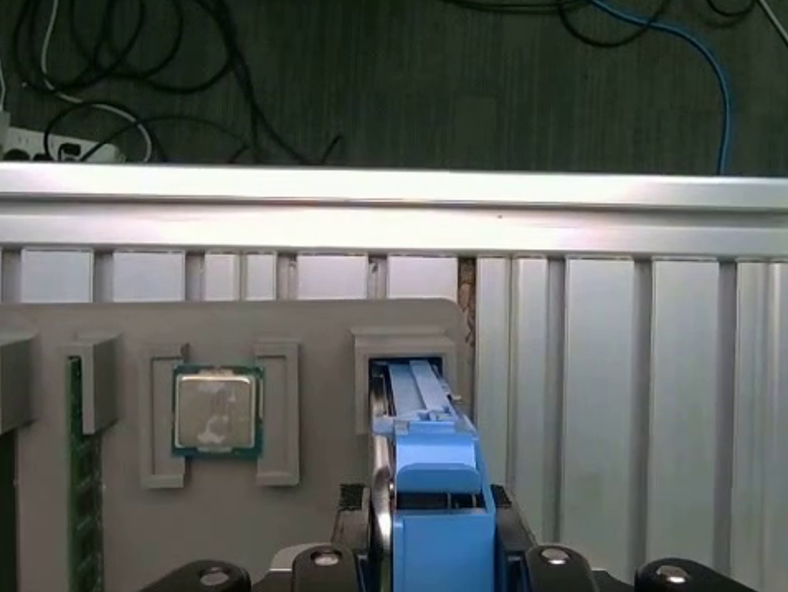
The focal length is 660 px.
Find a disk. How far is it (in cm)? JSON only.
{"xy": [441, 549], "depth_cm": 12.7}
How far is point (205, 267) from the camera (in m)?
0.286
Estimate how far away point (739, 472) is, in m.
0.297
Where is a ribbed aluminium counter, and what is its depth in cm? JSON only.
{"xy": [694, 401], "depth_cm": 29.7}
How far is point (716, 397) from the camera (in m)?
0.297
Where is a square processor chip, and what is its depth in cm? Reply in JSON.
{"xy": [217, 410], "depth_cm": 26.6}
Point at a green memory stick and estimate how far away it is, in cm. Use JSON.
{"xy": [75, 482], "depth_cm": 25.2}
